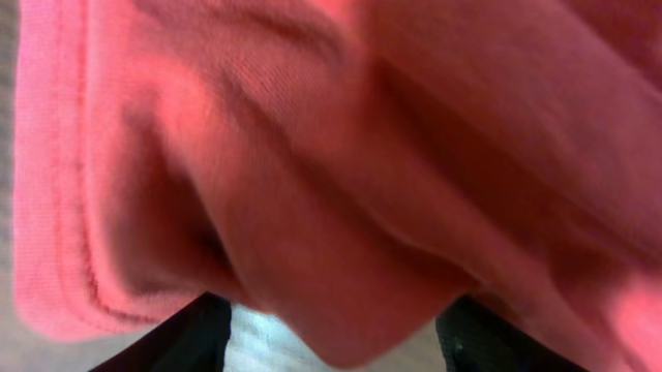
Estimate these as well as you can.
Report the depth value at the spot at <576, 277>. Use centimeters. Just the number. 10.0
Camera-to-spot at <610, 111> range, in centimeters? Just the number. 8.5
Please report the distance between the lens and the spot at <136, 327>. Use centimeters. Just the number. 9.5
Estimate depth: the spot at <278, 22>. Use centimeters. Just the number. 7.4
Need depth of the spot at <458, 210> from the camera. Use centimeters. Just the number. 8.8
